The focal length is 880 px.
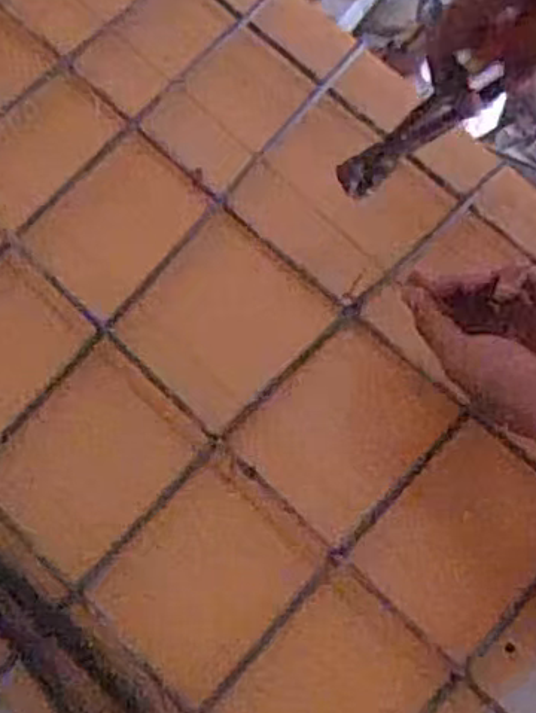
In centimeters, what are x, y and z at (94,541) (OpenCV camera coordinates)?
(-11.9, 12.8, 59.0)

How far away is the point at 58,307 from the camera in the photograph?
2.105 ft

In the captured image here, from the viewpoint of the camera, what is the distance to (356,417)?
62.4 centimetres

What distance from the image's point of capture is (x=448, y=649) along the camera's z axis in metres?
0.576

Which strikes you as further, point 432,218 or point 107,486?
point 432,218

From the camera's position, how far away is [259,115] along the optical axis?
2.291ft

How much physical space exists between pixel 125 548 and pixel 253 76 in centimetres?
37.4

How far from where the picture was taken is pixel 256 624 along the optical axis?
0.577 m

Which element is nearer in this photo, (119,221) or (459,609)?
(459,609)

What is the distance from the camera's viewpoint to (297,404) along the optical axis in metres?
0.625

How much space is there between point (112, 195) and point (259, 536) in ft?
0.893

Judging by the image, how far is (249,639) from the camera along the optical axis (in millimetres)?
575

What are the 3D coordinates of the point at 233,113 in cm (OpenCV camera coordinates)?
(-2.8, -18.2, 69.5)

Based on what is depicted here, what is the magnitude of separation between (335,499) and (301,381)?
8.8 centimetres

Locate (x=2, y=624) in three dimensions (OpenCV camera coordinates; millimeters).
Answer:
(-180, 182, 575)

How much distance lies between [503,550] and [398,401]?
0.407ft

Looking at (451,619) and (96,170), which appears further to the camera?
(96,170)

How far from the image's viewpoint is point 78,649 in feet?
1.870

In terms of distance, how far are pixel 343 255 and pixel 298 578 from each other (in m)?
0.242

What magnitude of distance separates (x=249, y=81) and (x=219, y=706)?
0.464 meters

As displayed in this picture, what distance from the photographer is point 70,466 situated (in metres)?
0.606
